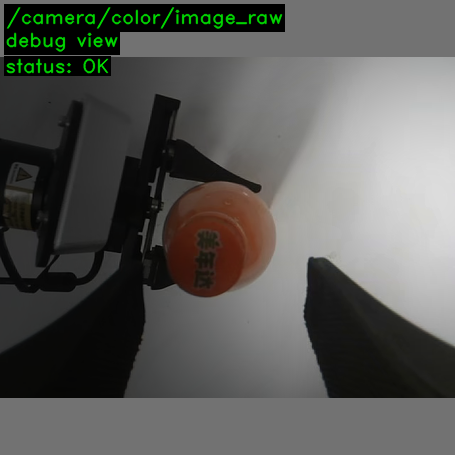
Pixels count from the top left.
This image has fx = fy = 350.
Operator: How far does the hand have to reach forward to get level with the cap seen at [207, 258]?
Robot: About 0.019 metres, forward only.
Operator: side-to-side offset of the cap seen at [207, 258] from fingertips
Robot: Something like 0.007 metres to the left.
